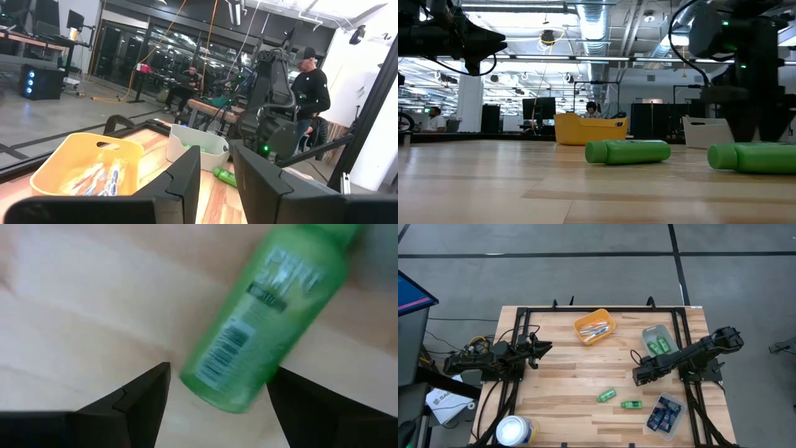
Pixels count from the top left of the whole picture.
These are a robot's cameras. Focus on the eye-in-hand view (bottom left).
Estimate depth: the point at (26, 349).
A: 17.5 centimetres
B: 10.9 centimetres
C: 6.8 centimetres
B: 10.9 centimetres
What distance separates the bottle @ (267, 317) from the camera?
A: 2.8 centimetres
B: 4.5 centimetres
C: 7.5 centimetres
C: 7.5 centimetres
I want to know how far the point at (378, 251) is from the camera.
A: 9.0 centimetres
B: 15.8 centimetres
A: 9.0 centimetres
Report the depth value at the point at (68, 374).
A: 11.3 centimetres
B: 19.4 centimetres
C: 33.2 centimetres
A: 11.3 centimetres
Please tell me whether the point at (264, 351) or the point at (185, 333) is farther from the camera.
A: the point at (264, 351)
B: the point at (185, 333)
B: the point at (185, 333)
